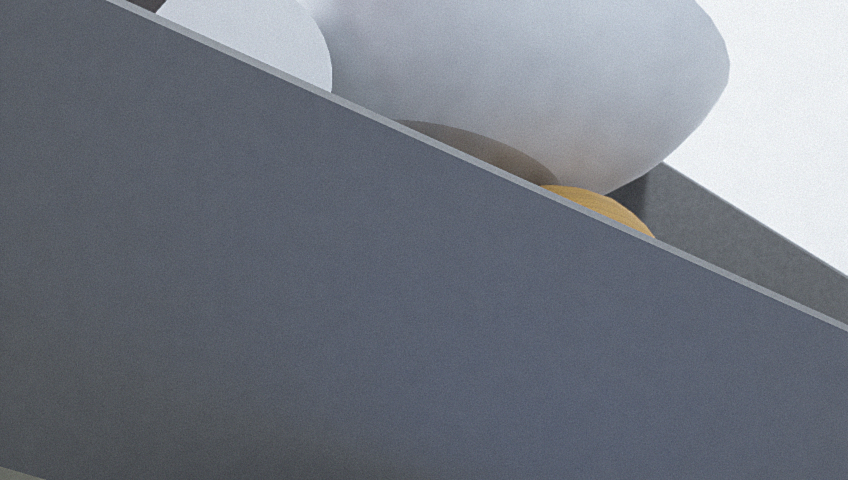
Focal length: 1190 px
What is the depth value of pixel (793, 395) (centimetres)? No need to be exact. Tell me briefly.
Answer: 22 cm, roughly.
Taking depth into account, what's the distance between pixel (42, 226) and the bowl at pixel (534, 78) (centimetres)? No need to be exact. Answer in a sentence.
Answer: They're about 15 cm apart.
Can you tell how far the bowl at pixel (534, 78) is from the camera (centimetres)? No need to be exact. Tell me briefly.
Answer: Somewhere near 29 cm.
